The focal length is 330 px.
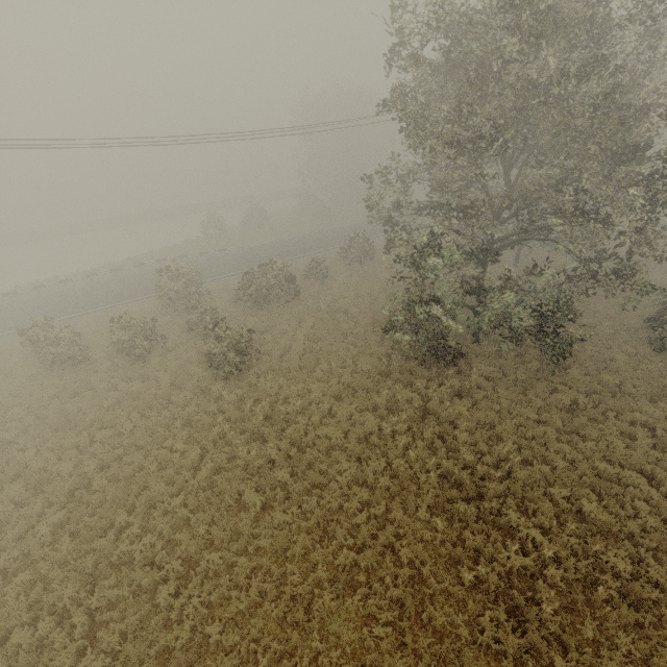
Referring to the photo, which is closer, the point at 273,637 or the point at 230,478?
the point at 273,637

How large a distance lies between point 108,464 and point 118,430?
60.6 inches

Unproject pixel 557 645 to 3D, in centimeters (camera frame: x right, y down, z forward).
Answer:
(513, 717, 766)

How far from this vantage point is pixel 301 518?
423 inches

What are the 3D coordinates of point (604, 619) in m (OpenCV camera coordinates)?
(6.63, 6.99, 8.15)

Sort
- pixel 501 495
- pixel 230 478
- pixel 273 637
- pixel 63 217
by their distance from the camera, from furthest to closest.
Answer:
1. pixel 63 217
2. pixel 230 478
3. pixel 501 495
4. pixel 273 637

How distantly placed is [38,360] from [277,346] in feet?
42.6

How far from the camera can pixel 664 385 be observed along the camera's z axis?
14.4 meters

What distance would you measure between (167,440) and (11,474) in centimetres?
574

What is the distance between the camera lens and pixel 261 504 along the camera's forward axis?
447 inches

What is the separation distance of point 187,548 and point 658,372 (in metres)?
19.5

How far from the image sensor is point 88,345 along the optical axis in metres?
21.2

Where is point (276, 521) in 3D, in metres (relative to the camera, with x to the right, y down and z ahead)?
(-1.76, 5.84, 10.36)

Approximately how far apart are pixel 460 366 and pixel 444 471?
21.2 feet

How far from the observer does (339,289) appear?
25.6 meters

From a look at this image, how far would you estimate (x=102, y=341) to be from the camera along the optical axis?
20969 mm

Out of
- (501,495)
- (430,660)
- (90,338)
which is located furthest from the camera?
(90,338)

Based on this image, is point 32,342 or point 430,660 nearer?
point 430,660

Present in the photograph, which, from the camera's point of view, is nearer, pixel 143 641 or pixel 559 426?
pixel 143 641

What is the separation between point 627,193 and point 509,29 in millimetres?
6621
